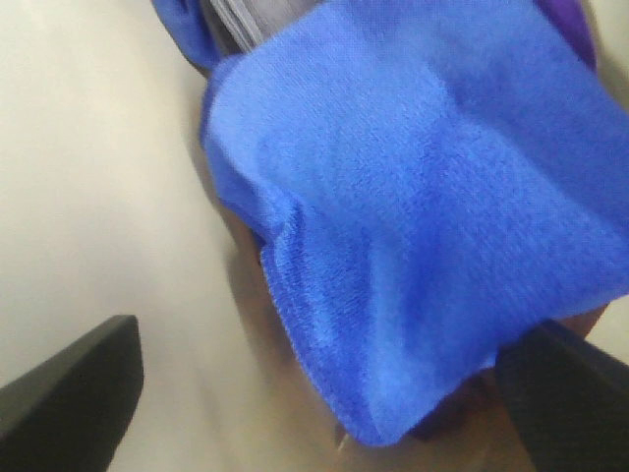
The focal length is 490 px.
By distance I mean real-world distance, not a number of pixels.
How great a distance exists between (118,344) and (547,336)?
9.0cm

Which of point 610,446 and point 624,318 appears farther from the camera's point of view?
point 624,318

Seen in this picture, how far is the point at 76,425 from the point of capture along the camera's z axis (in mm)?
91

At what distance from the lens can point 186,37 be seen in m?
0.239

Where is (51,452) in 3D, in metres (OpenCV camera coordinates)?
(-0.044, 0.039, 0.082)

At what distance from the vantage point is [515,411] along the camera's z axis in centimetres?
11.2

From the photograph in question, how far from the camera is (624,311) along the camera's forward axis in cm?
24.4

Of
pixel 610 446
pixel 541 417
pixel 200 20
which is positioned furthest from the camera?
pixel 200 20

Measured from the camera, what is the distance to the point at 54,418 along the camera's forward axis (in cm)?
8.3

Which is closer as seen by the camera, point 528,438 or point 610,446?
point 610,446

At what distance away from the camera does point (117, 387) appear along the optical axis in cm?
10.6

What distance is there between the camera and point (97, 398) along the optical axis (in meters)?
0.098

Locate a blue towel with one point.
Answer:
(423, 206)

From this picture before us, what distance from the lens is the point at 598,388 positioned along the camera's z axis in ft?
0.275

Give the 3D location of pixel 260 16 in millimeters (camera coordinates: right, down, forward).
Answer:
(-22, -82, 199)

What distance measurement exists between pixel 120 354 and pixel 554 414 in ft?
0.295

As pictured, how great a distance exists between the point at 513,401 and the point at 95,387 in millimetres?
90
